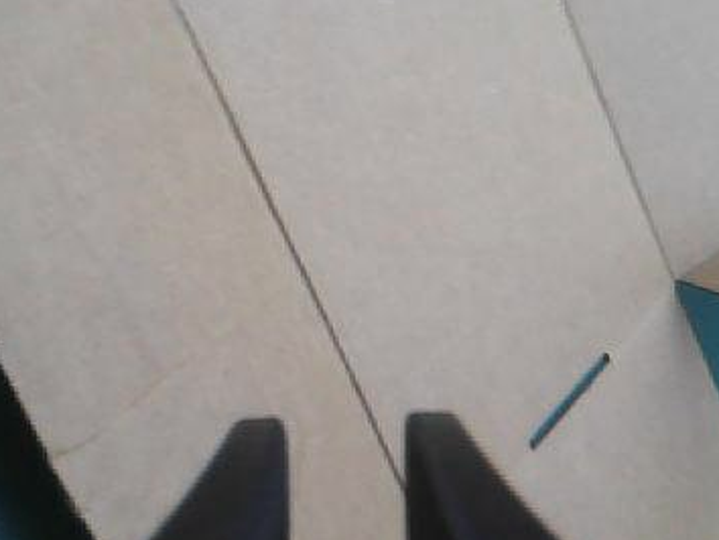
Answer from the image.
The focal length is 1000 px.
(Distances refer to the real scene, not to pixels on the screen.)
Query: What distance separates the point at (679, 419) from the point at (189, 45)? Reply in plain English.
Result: Estimated: 25.3 centimeters.
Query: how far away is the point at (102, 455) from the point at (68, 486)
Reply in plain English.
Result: About 1.1 centimeters, straight-line.
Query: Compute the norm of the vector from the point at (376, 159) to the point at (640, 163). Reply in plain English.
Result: About 15.1 centimeters, straight-line.
